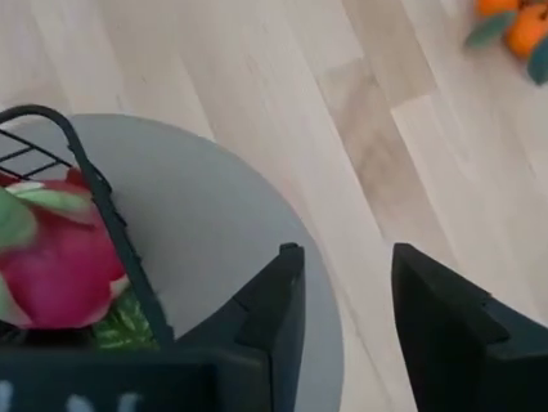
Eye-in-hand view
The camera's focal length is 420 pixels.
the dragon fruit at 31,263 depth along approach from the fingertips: 8 centimeters
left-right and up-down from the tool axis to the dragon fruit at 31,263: 14 centimeters left / 4 centimeters down
